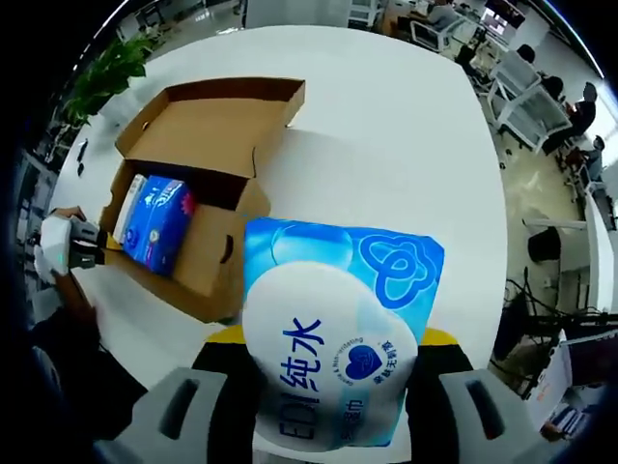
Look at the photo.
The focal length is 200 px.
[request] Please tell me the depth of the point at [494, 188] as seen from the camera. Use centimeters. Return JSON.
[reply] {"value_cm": 30.2}
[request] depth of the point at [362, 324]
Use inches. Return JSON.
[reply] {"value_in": 2.6}
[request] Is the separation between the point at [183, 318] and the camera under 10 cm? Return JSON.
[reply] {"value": false}
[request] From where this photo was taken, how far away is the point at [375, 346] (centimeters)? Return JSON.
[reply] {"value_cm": 6.5}
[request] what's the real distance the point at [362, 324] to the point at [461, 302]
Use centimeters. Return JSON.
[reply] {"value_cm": 28.4}
